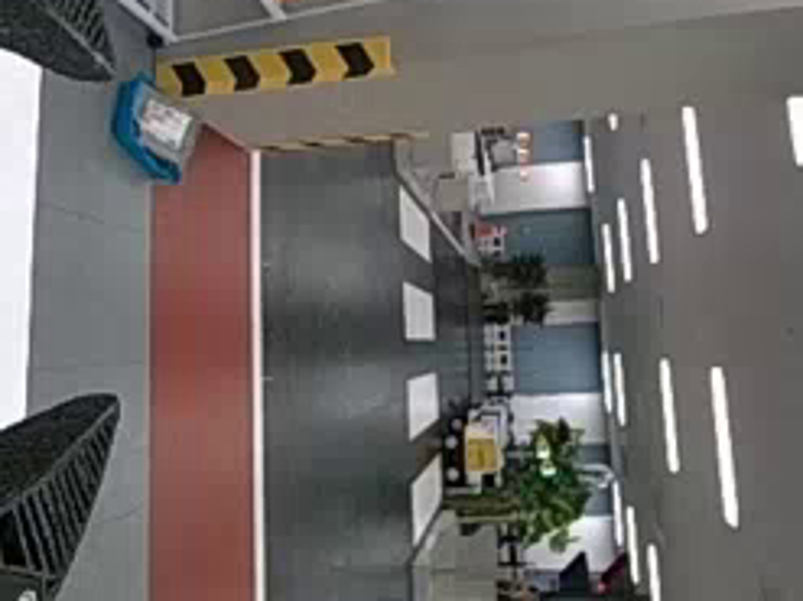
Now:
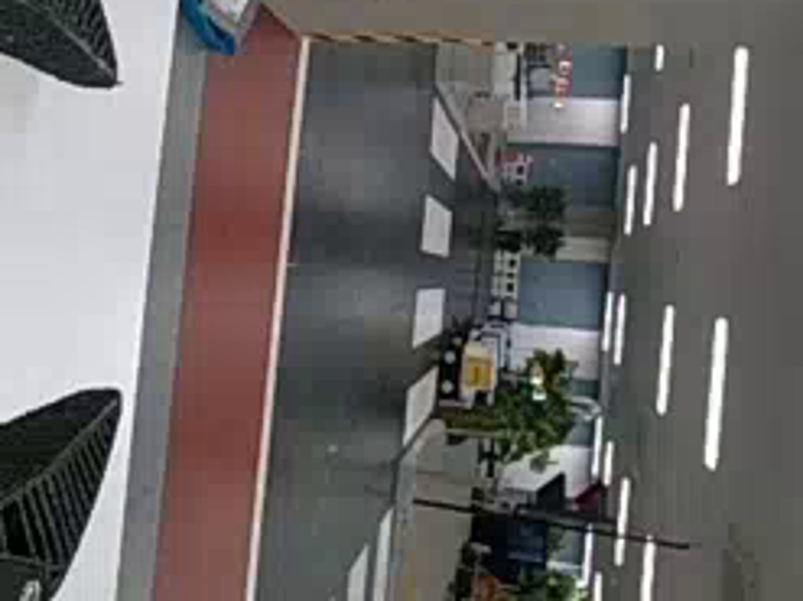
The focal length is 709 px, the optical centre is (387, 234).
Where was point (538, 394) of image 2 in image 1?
[546, 469]
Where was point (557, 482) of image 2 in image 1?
[579, 563]
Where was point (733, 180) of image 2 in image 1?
[702, 229]
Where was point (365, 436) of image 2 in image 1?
[371, 542]
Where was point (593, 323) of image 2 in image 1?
[593, 385]
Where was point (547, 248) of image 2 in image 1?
[535, 315]
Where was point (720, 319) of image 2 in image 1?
[714, 368]
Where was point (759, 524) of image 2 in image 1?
[792, 582]
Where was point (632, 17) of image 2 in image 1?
[570, 90]
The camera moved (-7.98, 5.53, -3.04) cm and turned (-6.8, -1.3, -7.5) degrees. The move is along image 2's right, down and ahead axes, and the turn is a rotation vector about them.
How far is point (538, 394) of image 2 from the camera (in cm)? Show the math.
In image 1: (546, 469)
Lens distortion: small
With the camera's turn undone = (546, 469) rotated by (6.8, 1.3, 7.5) degrees = (532, 399)
Parallax in x = 532 - 538 = -6 px, too small to triangulate
Depth by eye: about 908.2 cm
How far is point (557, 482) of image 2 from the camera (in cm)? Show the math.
In image 1: (579, 563)
Lens distortion: small
With the camera's turn undone = (579, 563) rotated by (6.8, 1.3, 7.5) degrees = (549, 489)
Parallax in x = 549 - 557 = -8 px, too small to triangulate
Depth by eye: about 639.7 cm
